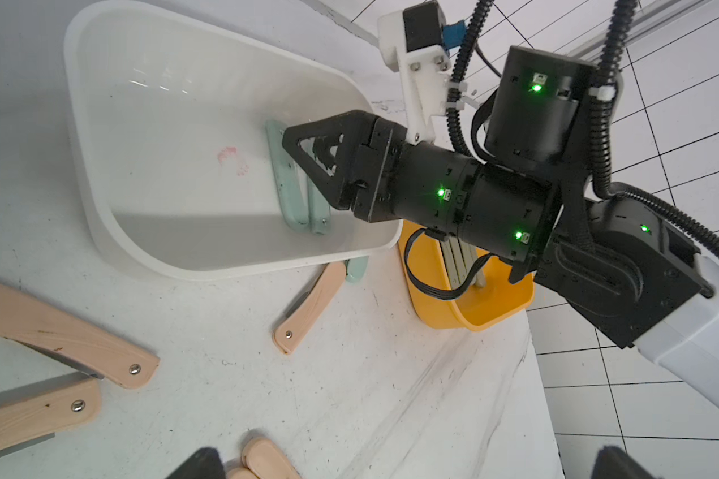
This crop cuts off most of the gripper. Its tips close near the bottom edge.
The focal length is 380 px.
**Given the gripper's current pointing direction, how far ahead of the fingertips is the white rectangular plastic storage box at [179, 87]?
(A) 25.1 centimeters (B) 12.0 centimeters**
(A) 25.1 centimeters

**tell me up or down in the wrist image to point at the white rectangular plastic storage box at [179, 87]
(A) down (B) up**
(B) up

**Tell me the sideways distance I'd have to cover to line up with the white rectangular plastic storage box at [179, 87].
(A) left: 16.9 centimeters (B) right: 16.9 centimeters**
(A) left: 16.9 centimeters

